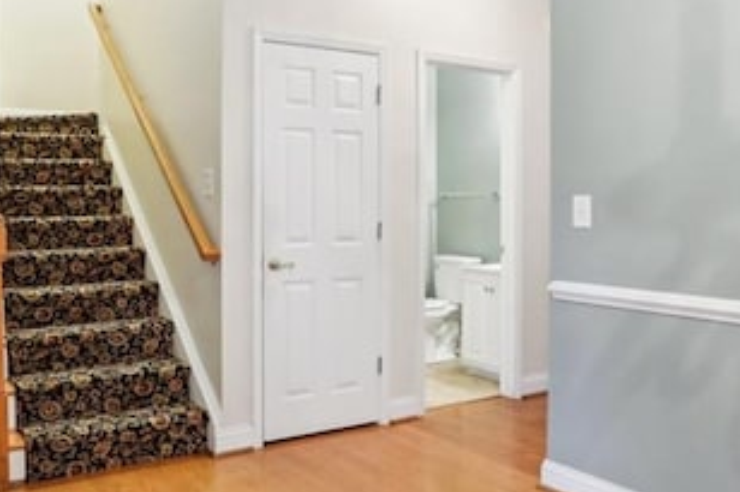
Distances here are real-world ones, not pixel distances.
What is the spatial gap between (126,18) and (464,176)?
277 centimetres

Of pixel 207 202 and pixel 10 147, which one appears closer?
pixel 207 202

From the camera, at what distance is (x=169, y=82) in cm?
431

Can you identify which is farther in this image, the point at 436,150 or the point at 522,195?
the point at 436,150

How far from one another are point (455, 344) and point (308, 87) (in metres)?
2.77

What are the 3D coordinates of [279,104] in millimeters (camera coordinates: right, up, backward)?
(-466, 718, -3754)

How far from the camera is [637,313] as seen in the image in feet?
9.65

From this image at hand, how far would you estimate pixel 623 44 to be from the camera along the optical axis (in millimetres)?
2960

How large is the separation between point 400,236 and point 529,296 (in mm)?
1117

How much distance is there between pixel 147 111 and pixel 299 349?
6.18ft

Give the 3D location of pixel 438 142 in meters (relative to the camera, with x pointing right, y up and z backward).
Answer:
(0.53, 0.84, -6.17)

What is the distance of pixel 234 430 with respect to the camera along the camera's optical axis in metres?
3.65

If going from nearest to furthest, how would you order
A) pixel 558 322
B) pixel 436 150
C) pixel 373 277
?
1. pixel 558 322
2. pixel 373 277
3. pixel 436 150

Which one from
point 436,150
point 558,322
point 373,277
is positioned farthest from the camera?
point 436,150

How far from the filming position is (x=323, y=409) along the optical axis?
395 cm

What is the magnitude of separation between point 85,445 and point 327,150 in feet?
6.13

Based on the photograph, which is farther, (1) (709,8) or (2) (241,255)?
(2) (241,255)

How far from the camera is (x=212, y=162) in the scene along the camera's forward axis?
3709 mm

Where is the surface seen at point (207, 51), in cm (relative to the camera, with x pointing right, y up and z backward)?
(-83, 99, -374)

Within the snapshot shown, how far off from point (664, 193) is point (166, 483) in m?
2.35

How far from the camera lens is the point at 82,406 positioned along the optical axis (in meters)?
3.49

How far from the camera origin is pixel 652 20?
286cm

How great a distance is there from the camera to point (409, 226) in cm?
424
